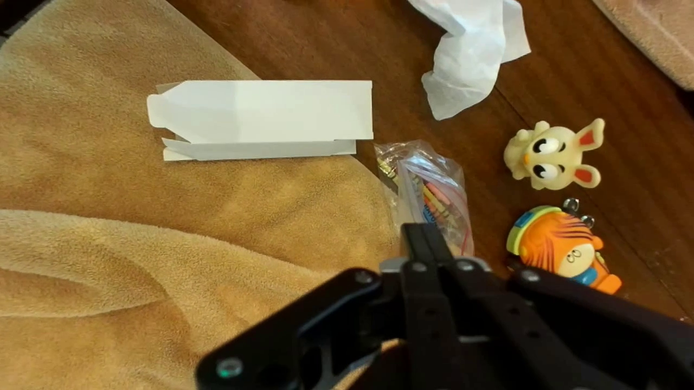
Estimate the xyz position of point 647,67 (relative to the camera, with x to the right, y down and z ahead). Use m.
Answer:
(0.344, -0.151, 0.460)

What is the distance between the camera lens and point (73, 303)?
1.207ft

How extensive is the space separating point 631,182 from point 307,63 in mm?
414

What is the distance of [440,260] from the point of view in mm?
135

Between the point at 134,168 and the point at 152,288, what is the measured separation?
0.386 feet

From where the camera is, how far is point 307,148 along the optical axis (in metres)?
0.384

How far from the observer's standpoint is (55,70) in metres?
0.357

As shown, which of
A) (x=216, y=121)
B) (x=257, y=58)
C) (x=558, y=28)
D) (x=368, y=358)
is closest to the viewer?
(x=368, y=358)

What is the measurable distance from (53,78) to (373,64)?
29.6 cm

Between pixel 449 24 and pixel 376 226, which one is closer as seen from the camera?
pixel 449 24

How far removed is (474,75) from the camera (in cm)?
37.8

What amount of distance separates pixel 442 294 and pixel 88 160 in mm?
385

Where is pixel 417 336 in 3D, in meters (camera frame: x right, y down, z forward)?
(0.015, 0.031, 0.089)

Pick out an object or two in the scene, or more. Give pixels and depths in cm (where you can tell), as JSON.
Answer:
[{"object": "crayons", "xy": [437, 195], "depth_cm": 42.2}, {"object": "bag", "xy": [415, 176]}]

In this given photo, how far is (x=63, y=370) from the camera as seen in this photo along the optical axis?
1.277ft

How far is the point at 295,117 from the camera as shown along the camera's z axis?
36.1 cm

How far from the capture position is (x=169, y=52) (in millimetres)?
372

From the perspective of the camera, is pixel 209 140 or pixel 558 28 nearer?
pixel 209 140
